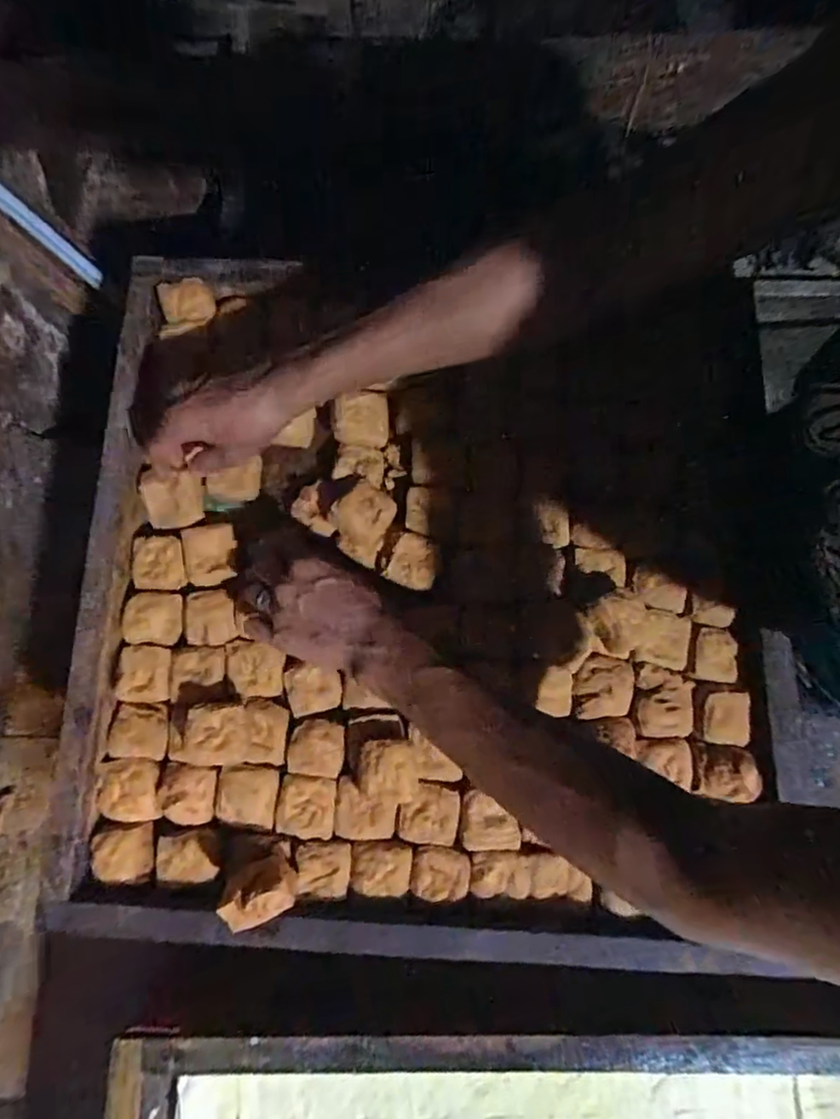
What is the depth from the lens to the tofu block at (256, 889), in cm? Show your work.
Edge pixels: (216, 910), (295, 873)
True span across the line of sight ~ 6.7 cm
Span in the image = sqrt((295 - 216)**2 + (910 - 873)**2) = 87 px
Focal length ~ 600 px
Distance from the camera = focal length * true span / span in the image = 600 * 6.7 / 87 = 46.2 cm
